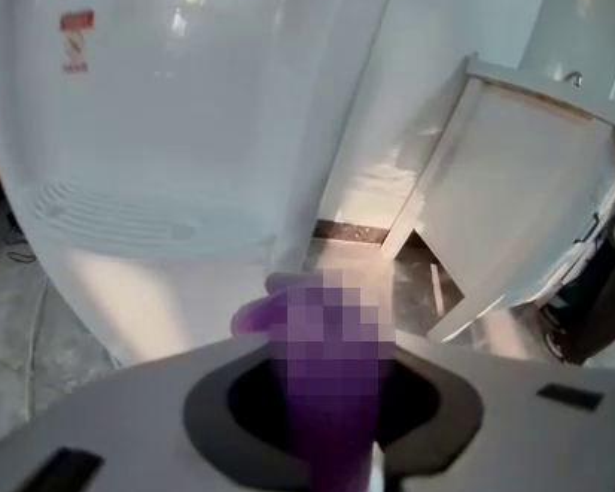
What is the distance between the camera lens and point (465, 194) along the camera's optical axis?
0.563 m

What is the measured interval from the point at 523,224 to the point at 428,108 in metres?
0.451

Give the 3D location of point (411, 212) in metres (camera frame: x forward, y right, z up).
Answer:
(0.779, 0.390, 0.120)

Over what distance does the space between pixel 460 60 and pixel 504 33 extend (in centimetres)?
22.8

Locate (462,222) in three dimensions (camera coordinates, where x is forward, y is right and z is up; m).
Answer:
(0.576, 0.460, 0.059)

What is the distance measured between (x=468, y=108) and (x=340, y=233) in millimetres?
638

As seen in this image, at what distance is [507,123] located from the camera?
0.406 meters

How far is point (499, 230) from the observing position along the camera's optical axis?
459 mm

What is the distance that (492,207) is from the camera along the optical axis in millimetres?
480

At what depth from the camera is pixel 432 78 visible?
0.499 m

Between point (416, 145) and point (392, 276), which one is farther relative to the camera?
point (392, 276)

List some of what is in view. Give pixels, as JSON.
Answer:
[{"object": "dispenser", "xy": [198, 88]}, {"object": "cloth", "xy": [325, 370]}]

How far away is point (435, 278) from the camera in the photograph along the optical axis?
0.887m

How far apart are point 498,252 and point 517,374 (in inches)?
23.40

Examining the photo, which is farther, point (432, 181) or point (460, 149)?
point (432, 181)

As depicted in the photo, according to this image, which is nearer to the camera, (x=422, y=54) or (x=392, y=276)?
(x=422, y=54)

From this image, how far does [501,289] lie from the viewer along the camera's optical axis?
44.1 cm

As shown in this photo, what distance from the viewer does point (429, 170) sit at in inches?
26.90
